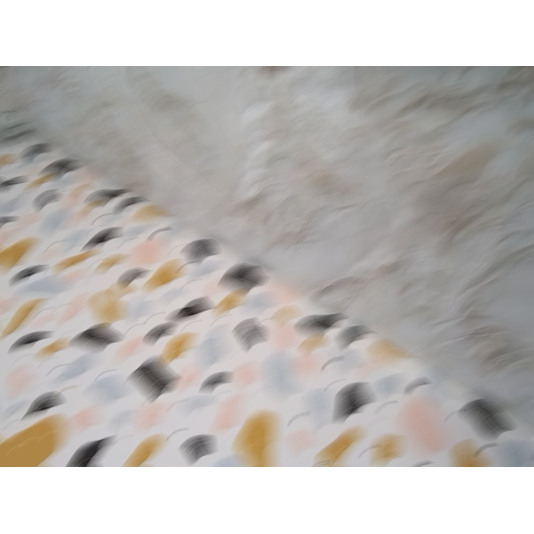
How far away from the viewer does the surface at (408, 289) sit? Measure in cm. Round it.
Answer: 45 centimeters.
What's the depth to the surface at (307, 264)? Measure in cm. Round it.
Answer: 54 centimeters.
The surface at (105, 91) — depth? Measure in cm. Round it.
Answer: 60 centimeters.
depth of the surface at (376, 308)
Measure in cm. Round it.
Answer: 50 centimeters.
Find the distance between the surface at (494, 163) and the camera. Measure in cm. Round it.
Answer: 31 centimeters.
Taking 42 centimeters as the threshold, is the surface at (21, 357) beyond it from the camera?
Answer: Yes.
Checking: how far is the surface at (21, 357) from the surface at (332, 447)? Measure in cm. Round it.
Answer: 42 centimeters.
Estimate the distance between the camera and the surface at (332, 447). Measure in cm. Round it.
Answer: 48 centimeters.
